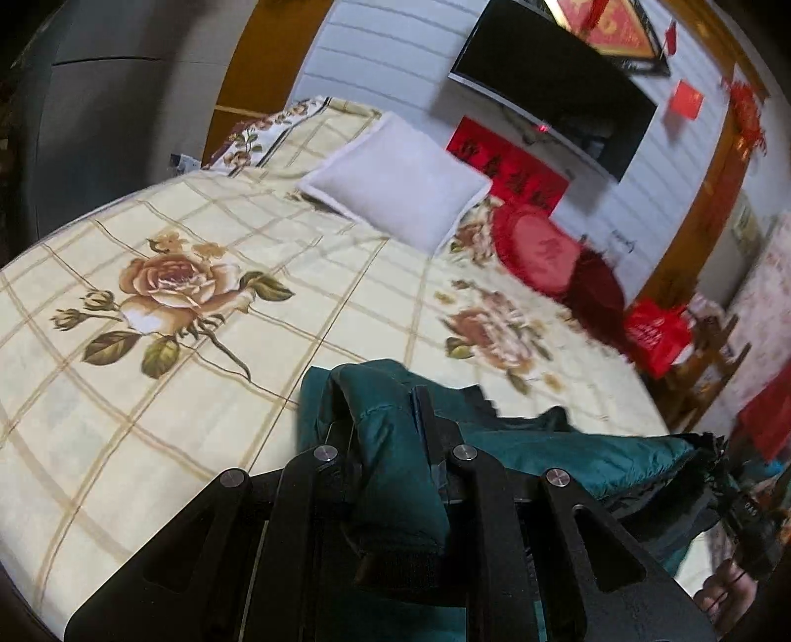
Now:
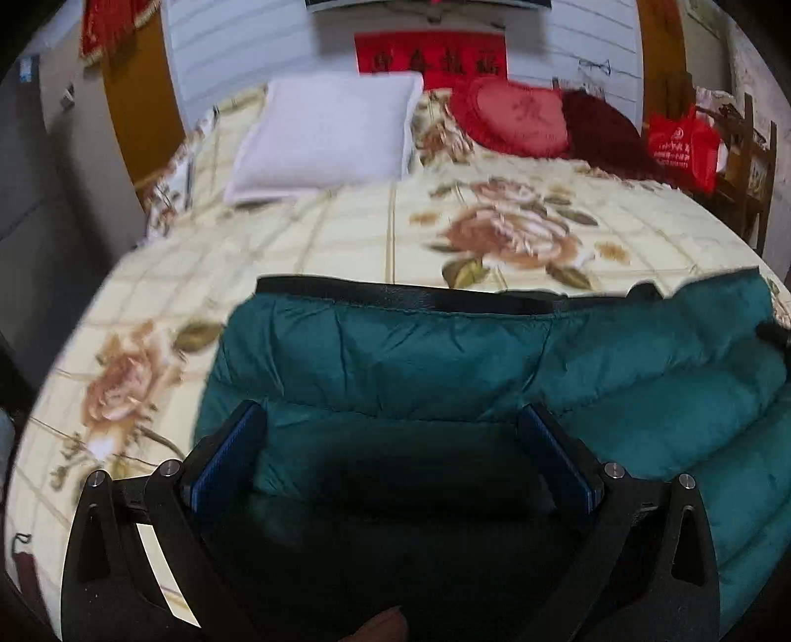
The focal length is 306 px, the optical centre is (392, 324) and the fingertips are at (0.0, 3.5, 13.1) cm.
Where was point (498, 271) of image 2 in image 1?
[478, 358]
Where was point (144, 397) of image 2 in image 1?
[204, 304]
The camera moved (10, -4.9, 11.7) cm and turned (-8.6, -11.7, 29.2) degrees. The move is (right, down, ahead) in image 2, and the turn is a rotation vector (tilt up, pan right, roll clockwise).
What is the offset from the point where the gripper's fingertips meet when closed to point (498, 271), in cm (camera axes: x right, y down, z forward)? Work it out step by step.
Same point in image 1: (478, 358)
Lens distortion: small
Corrected for the turn = (478, 358) rotated by (8.6, 11.7, -29.2) degrees = (543, 248)
Shift in x = 543 − 498 = 45 px
Pixels from centre = 543 − 392 = 151 px
Depth = (focal length × move right − pixels from centre × move ahead) ÷ shift = (306 × 10 − 151 × 11.7) ÷ 45 = (3060 − 1766.7) ÷ 45 = 1293.3 ÷ 45 = 28.7 cm
Right of the camera ≈ 10.5 cm
Down from the camera ≈ -5.3 cm
From the fingertips = (right, down, depth) − fingertips = (10.5, -5.3, 28.7) − (0.0, 3.5, 13.1) = (10.5, -8.8, 15.6) cm
Would the fingertips close on that exact spot? no
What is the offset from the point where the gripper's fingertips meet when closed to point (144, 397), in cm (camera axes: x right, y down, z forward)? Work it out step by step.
Same point in image 1: (204, 304)
Lens distortion: too large to triangulate
Depth by eye ≈ 22.1 cm
Right of the camera ≈ -24.4 cm
Down from the camera ≈ 7.2 cm
From the fingertips = (right, down, depth) − fingertips = (-24.4, 7.2, 22.1) − (0.0, 3.5, 13.1) = (-24.4, 3.7, 9.0) cm
Would the fingertips close on that exact spot? no
